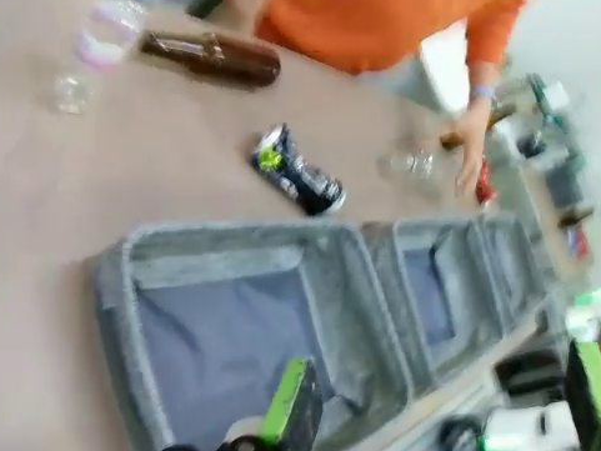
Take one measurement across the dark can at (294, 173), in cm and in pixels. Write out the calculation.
Real size ≈ 12.4 cm
Edges: (261, 138), (331, 211)
Size in the image = √((331 - 261)² + (211 - 138)²) = 101 px
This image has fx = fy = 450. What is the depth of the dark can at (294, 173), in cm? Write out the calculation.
Distance from the camera = focal length · real size / size in the image = 450 · 12.4 / 101 = 55.2 cm
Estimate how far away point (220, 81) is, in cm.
53.5
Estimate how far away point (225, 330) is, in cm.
41.6
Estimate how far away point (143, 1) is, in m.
0.281
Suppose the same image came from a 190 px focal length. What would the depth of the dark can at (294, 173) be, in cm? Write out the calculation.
Distance from the camera = focal length · real size / size in the image = 190 · 12.4 / 101 = 23.3 cm
